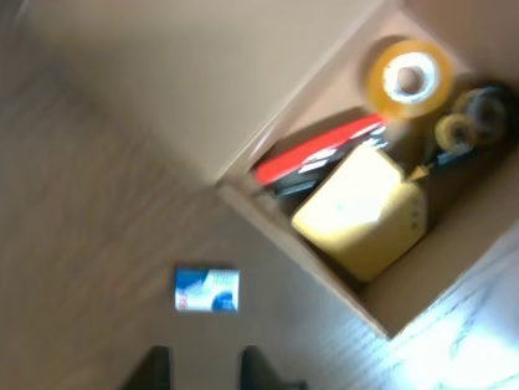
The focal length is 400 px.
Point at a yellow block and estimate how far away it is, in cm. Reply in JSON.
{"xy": [361, 213], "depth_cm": 29.8}
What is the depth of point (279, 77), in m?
0.230
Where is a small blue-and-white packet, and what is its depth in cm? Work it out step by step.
Pixel: (207, 290)
Edge pixels: (174, 288), (239, 288)
Apparent span = 239 - 174 = 65 px
True span ≈ 5.4 cm
Distance from the camera = focal length · true span / apparent span = 400 · 5.4 / 65 = 33.2 cm
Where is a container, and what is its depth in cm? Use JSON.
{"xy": [211, 86], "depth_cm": 23.6}
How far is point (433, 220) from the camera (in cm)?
30.7
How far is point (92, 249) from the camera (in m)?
0.364
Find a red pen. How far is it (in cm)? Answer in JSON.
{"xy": [317, 144], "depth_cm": 30.5}
